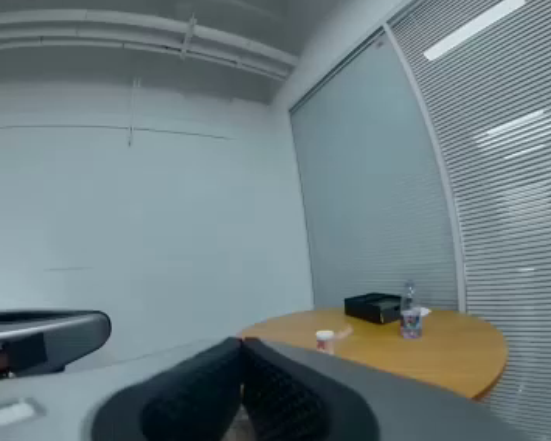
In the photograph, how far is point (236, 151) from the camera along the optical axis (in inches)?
79.87

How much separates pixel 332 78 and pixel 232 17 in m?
1.38

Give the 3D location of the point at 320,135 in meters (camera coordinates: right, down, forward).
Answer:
(0.366, -0.670, 1.805)

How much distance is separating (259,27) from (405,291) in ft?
9.18

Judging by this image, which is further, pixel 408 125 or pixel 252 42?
pixel 252 42

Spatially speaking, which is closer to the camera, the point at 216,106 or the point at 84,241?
the point at 84,241

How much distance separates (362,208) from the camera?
58.70 inches

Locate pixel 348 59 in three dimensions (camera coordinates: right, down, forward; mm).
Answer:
(560, -1167, 1507)

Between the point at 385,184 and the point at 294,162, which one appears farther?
the point at 294,162

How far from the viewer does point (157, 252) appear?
1.51m

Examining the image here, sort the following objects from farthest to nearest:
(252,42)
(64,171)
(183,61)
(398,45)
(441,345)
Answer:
(183,61)
(252,42)
(64,171)
(398,45)
(441,345)

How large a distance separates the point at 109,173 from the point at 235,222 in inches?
41.44

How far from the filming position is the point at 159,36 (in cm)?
139.5

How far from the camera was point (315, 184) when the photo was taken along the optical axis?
186.0 cm

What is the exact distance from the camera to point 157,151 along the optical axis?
166.8 cm

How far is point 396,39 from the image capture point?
1173mm

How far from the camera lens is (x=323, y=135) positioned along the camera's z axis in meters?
1.77

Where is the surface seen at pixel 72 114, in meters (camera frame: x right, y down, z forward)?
(-1.597, -0.871, 1.357)

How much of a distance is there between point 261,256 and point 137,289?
986mm

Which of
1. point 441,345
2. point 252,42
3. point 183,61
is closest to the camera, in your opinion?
point 441,345

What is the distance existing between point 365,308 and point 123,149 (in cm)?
191.3

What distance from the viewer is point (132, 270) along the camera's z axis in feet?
4.60

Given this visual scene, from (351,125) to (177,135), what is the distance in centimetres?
136.7
